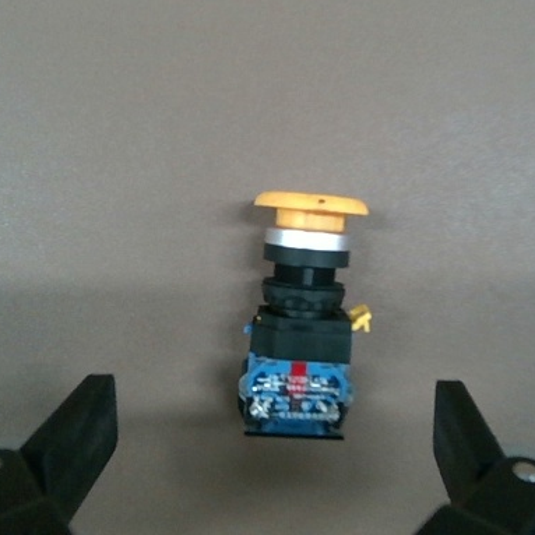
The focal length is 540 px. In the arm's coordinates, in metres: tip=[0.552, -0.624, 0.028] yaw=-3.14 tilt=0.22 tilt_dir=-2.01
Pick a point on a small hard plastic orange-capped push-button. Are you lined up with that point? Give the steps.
Small hard plastic orange-capped push-button: pixel (302, 319)
Spot straight below the gripper: (276, 410)
Error right in the image ~ 0.008 m
Error up in the image ~ 0.027 m
Image right, in the arm's axes = (cos(yaw), sin(yaw)) = (cos(-3.14), sin(-3.14)) = (-1.000, -0.002)
Image up, in the arm's axes = (-sin(yaw), cos(yaw)) = (0.002, -1.000)
Move = error right * image right + error up * image up = 0.008 * (-1.000, -0.002) + 0.027 * (0.002, -1.000) = (-0.008, -0.027) m
Goal = tip + move = (0.552, -0.624) + (-0.008, -0.027) = (0.544, -0.651) m
Distance to move = sqrt((-0.008)**2 + (-0.027)**2) = 0.028 m
Lined up (within 0.02 m)? 0.028 >= 0.02, so no
